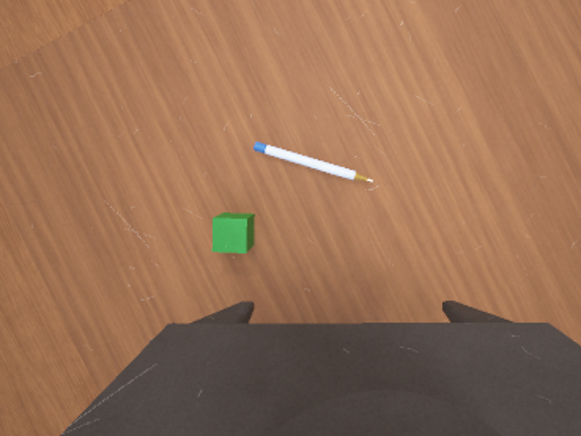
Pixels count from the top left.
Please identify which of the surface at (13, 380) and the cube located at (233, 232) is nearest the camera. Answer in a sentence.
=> Looking at the surface at (13, 380) and the cube located at (233, 232), what sits nearer the lens is the cube located at (233, 232).
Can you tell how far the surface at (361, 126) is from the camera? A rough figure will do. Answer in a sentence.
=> The distance from the camera to the surface at (361, 126) is 31 centimetres.
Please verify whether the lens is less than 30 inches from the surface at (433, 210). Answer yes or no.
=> Yes.
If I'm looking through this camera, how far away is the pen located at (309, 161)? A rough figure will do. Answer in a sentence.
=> The range from the camera to the pen located at (309, 161) is 32 centimetres.
